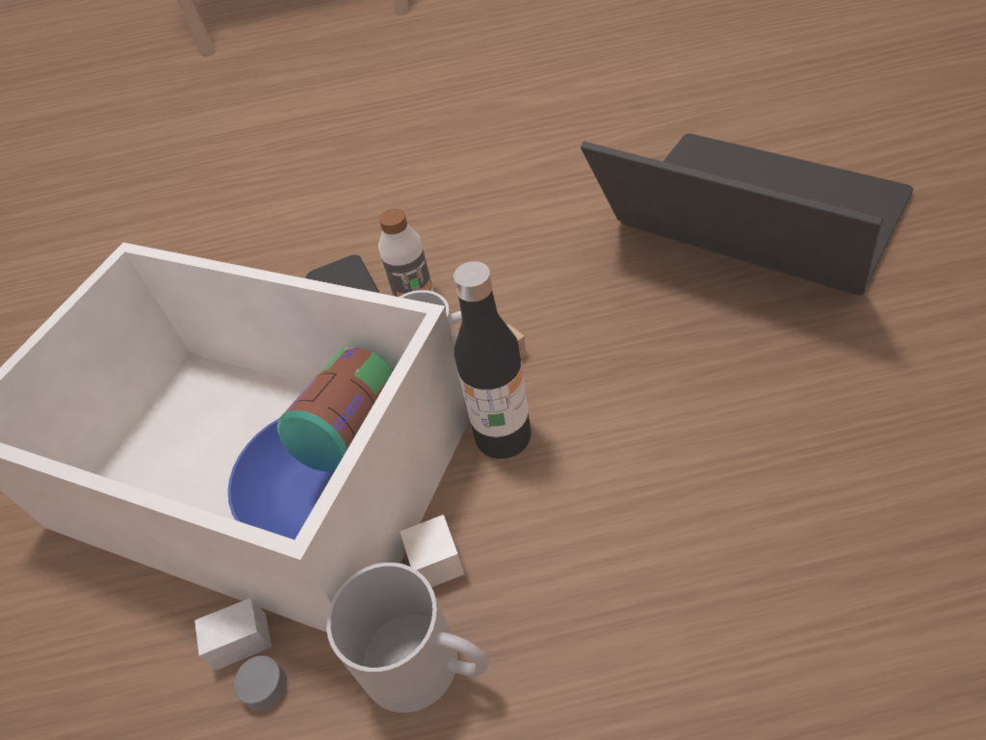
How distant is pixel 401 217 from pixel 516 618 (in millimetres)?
449

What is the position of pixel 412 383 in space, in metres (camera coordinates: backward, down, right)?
(-0.655, 0.012, -0.070)

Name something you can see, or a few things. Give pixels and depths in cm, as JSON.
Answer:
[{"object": "block", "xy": [232, 634], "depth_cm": 64.9}, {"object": "cube", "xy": [432, 551], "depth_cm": 67.1}]

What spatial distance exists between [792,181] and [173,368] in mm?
812

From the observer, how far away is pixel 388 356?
2.500ft

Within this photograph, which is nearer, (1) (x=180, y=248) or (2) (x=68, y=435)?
(2) (x=68, y=435)

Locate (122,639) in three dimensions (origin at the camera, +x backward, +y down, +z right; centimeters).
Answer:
(-69.9, 25.0, -34.3)

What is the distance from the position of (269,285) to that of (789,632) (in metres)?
0.569

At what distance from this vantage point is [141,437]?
848 mm

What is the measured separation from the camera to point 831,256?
2.592 feet

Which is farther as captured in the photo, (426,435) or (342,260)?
(342,260)

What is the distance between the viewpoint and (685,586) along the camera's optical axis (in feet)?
2.187

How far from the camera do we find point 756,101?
1.124m

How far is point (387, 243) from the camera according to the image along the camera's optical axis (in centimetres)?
86.0

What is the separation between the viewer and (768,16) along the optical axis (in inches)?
50.31

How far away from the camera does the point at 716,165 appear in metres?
1.020

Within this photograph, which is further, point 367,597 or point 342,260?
point 342,260

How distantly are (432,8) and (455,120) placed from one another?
0.405m
